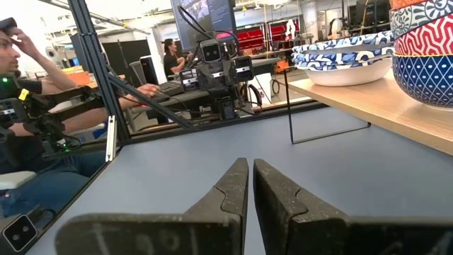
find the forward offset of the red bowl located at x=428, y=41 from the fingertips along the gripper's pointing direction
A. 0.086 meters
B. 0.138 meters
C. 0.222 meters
B. 0.138 meters
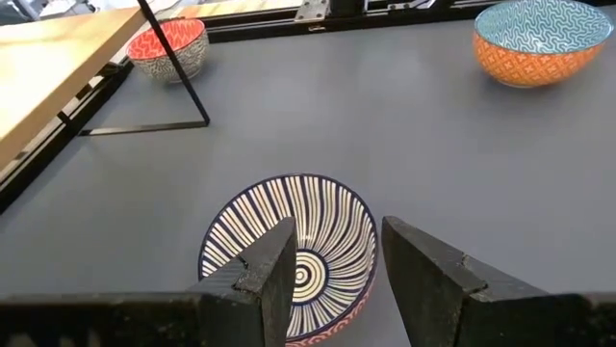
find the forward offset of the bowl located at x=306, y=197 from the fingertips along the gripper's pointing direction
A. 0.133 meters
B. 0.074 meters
A. 0.133 meters
